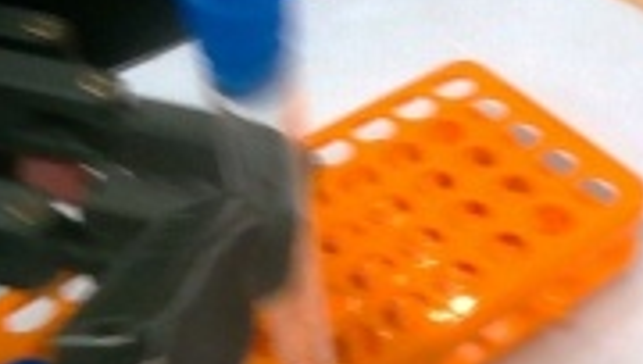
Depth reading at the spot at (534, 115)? Approx. 33.2 cm
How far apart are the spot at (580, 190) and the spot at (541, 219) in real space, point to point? Approx. 2.1 cm
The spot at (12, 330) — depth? Approx. 32.5 cm
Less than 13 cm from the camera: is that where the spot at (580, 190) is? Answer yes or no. No
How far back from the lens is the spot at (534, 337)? Approx. 30.9 cm
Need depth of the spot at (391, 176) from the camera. Approx. 32.2 cm
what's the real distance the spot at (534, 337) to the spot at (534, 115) Approx. 9.6 cm
